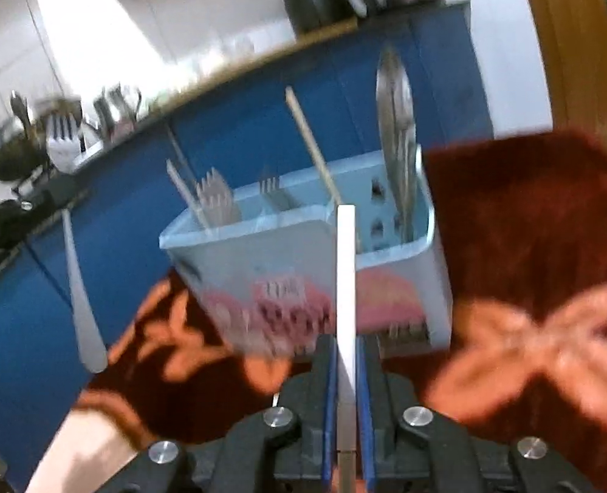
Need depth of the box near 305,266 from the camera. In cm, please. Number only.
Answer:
21.9
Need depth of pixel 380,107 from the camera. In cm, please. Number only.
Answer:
20.9
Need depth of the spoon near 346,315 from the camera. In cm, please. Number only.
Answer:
12.8
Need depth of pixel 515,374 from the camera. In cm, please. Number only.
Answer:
18.0
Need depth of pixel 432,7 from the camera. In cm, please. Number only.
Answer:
105.5
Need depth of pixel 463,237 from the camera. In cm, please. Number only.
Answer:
30.2
